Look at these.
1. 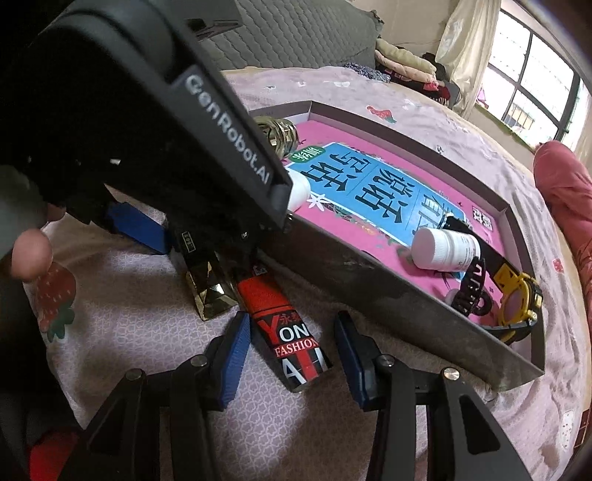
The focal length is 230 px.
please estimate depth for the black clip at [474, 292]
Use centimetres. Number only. 9.5
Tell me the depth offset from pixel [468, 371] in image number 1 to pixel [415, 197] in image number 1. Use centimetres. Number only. 9.6
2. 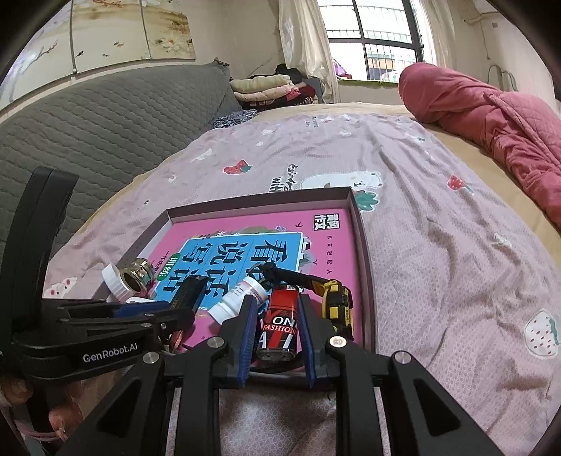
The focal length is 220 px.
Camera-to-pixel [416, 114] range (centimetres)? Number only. 67.4
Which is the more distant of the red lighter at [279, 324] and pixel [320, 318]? red lighter at [279, 324]
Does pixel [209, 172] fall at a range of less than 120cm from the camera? yep
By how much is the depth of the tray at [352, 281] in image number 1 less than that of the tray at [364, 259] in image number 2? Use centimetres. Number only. 7.3
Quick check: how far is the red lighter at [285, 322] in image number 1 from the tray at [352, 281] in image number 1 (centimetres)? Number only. 3.6
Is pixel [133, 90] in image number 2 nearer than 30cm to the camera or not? nope
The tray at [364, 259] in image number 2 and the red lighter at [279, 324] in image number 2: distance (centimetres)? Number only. 9.3
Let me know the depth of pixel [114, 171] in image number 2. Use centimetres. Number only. 62.0
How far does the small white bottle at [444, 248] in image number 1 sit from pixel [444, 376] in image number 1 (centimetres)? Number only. 7.6
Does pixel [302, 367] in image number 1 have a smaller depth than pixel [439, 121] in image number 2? yep
